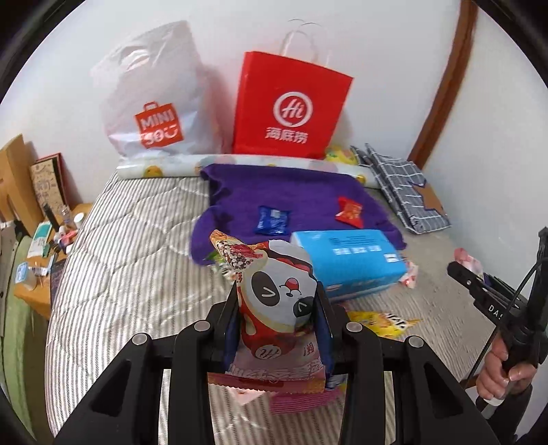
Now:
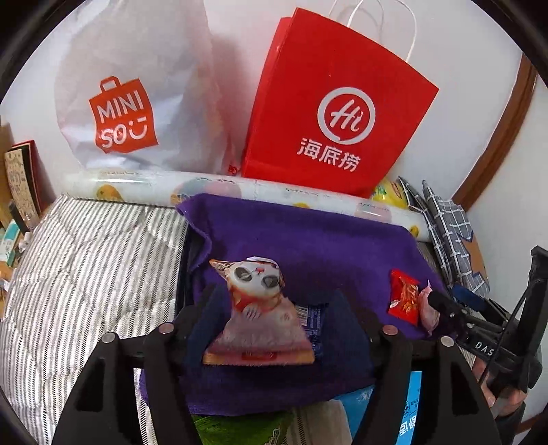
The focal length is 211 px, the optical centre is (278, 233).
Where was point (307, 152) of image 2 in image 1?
[272, 135]
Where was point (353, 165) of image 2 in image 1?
[303, 139]
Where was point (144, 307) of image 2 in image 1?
[187, 220]
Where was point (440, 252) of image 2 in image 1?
[386, 191]
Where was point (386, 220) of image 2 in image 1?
[334, 171]
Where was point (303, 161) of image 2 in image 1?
[271, 140]
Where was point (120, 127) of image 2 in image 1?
[158, 132]
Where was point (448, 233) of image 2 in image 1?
[388, 176]
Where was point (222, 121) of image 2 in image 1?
[218, 124]
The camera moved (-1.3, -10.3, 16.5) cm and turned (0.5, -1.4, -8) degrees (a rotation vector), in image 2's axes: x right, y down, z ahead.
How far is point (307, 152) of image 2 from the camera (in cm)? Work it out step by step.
In image 1: (272, 135)
Lens distortion: too large to triangulate
Depth: about 27.9 cm
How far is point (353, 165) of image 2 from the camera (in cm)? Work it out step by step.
In image 1: (303, 139)
Lens distortion: too large to triangulate
Depth: about 29.4 cm
